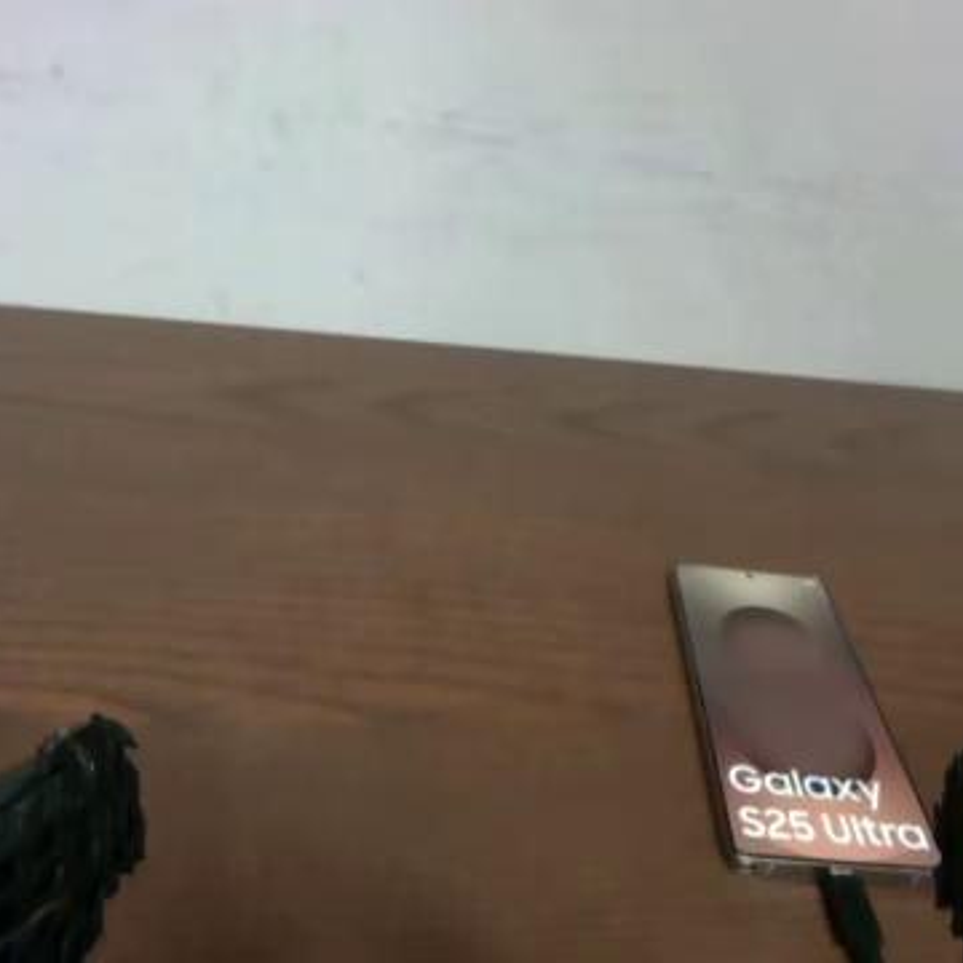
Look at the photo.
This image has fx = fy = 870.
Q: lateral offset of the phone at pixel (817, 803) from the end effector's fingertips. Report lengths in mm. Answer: Right: 98 mm
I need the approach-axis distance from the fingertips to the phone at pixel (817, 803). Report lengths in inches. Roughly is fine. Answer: About 6 in
